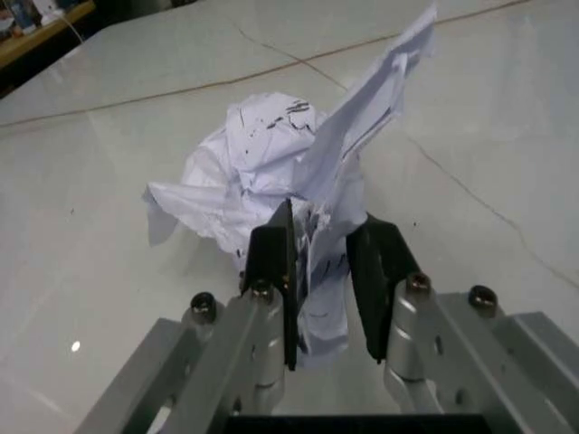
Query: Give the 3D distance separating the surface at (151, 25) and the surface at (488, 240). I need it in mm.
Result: 681 mm
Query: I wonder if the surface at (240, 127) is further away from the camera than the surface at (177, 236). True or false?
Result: false
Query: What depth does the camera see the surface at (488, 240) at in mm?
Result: 135 mm
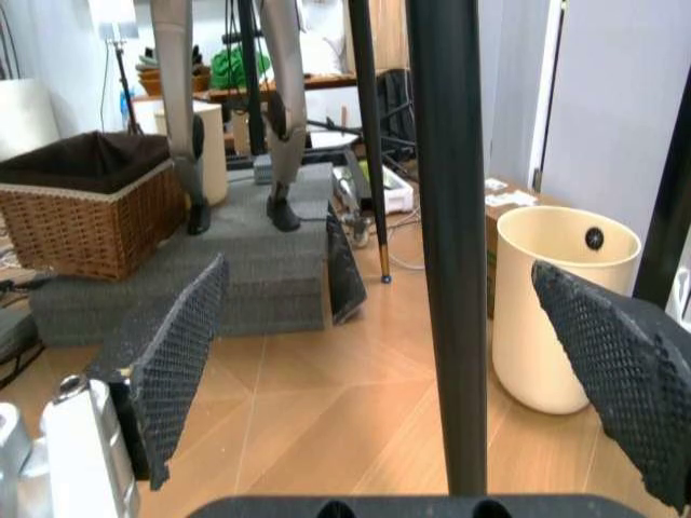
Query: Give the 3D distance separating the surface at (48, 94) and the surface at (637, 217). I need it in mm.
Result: 2921 mm
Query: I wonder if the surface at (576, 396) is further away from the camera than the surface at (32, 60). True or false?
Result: false
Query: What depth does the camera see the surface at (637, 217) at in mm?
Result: 690 mm
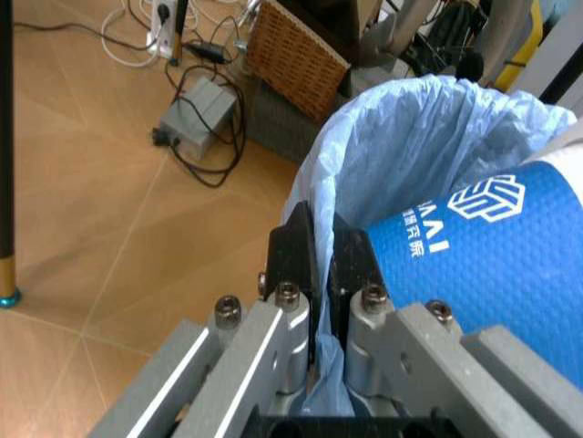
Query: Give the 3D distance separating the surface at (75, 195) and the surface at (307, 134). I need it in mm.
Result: 632 mm
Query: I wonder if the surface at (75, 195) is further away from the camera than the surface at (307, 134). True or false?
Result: false
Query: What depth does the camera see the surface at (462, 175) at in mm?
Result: 181 mm
